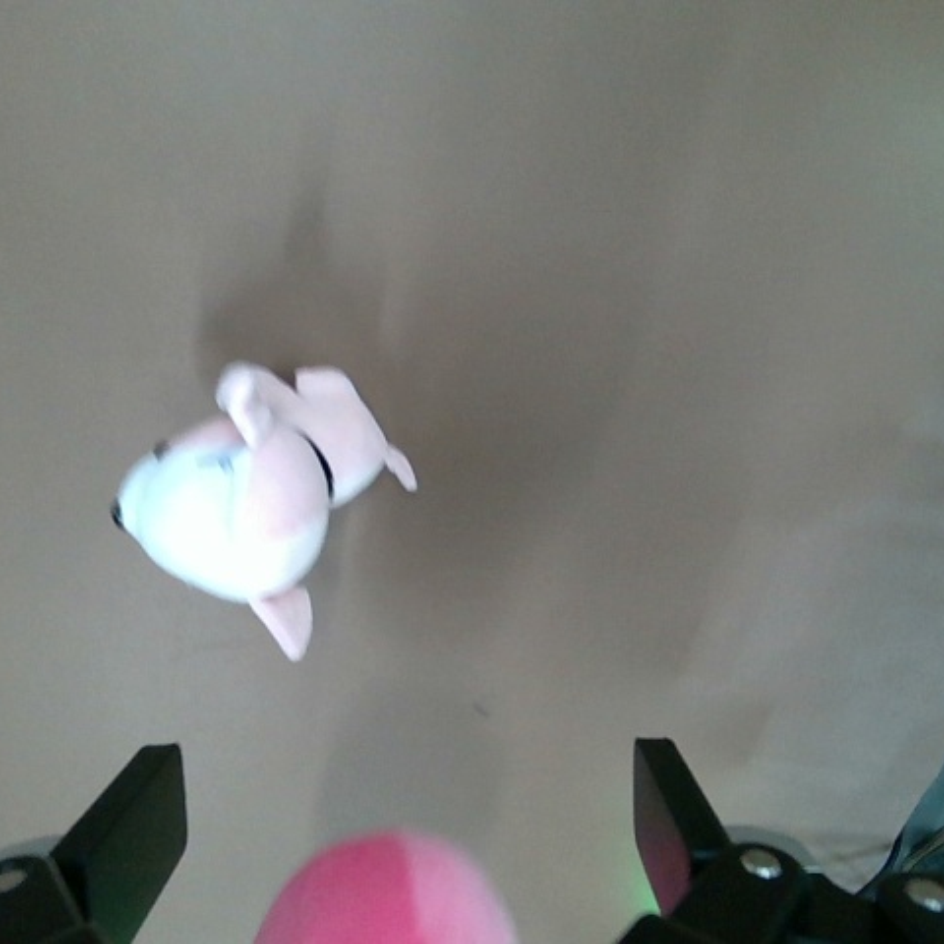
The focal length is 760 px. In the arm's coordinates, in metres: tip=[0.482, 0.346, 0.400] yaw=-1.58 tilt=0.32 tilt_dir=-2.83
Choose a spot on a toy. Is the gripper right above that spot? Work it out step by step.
Toy: pixel (229, 502)
Spot straight below the gripper: (376, 324)
Offset right in the picture ≈ -0.082 m
Offset up in the picture ≈ -0.052 m
Picture right, in the arm's axes = (cos(yaw), sin(yaw)) = (cos(-1.58), sin(-1.58)) = (-0.009, -1.000)
Picture up, in the arm's axes = (-sin(yaw), cos(yaw)) = (1.000, -0.009)
Move = offset right · picture right + offset up · picture up = -0.082 · (-0.009, -1.000) + (-0.052) · (1.000, -0.009) = (-0.051, 0.082) m
New position = tip + move = (0.482, 0.346) + (-0.051, 0.082) = (0.431, 0.428) m
Distance to move = √((-0.051)² + 0.082²) = 0.097 m
Lined up (within 0.02 m)? 0.097 ≥ 0.02, so no
